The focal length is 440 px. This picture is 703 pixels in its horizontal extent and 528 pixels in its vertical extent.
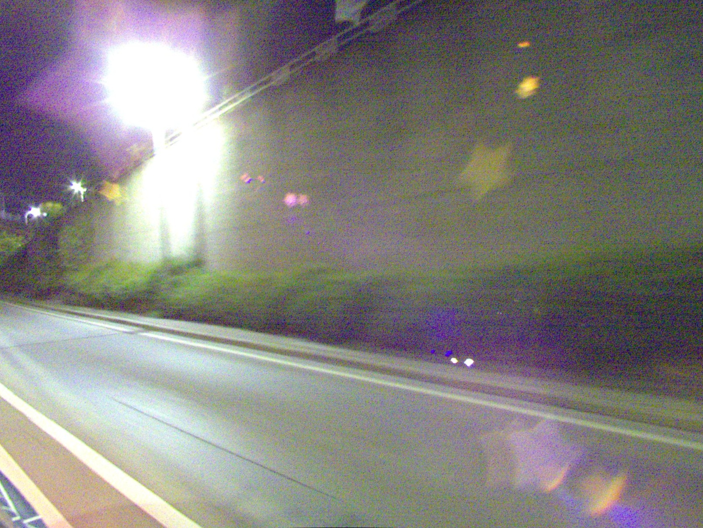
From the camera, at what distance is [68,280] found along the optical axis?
61.6 feet

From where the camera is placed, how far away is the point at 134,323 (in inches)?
399

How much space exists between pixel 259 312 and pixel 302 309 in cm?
153

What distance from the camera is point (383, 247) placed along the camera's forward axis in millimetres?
8223

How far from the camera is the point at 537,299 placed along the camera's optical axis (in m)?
5.24

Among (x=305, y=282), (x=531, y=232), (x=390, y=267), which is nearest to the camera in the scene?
(x=531, y=232)

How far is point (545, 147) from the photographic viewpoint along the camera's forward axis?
6.33 m

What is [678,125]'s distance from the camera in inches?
209

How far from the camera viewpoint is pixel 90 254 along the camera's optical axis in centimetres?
1911

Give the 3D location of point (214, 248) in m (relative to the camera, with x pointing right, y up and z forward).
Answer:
(-3.83, 0.41, 12.16)

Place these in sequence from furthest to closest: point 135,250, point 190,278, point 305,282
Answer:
point 135,250 → point 190,278 → point 305,282

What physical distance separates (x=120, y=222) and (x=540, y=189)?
15.4 metres

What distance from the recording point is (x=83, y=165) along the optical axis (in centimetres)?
7188

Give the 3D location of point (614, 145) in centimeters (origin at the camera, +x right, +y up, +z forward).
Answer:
(346, 151, 584)

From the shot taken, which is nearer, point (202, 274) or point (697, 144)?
point (697, 144)

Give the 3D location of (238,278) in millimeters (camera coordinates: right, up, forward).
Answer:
(-2582, -320, 9952)

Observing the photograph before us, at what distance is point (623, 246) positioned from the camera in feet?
16.6

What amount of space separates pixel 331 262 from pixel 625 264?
15.2 ft

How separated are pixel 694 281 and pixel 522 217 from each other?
245 centimetres

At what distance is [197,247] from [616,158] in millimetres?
10600

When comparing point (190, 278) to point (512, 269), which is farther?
point (190, 278)

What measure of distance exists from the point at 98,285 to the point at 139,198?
323cm
